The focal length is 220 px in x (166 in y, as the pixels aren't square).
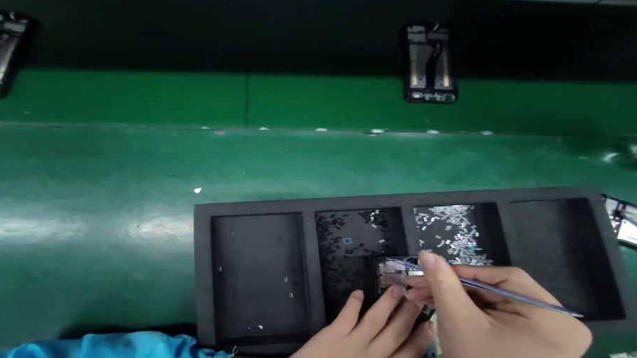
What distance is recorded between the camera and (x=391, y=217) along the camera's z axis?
0.298m

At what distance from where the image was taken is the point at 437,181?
1.131ft

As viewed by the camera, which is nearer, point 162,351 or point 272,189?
point 162,351

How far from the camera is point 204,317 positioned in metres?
0.189

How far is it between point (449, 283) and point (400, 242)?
0.107 m

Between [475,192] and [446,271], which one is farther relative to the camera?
[475,192]

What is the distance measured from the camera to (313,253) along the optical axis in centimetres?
23.9

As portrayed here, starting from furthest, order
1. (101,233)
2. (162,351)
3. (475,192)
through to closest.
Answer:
1. (475,192)
2. (101,233)
3. (162,351)

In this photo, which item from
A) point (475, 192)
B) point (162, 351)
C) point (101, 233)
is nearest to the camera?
point (162, 351)

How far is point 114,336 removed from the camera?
16.6cm

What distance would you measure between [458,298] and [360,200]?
144 millimetres

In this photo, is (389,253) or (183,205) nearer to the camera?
(183,205)

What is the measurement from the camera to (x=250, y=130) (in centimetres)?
31.3

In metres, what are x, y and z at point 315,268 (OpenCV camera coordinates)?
(-0.002, 0.130, 0.235)

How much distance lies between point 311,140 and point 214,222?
0.633 feet

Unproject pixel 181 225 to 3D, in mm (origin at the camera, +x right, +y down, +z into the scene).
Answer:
(-168, 73, 242)

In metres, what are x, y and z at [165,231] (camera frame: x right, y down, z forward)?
(-0.187, 0.083, 0.235)

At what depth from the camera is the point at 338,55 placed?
386mm

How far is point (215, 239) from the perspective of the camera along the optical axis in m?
0.236

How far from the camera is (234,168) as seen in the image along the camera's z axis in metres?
0.282

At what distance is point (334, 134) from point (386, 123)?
0.274 ft

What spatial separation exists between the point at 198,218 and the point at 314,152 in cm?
18.6

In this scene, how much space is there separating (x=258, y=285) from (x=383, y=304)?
0.135 m
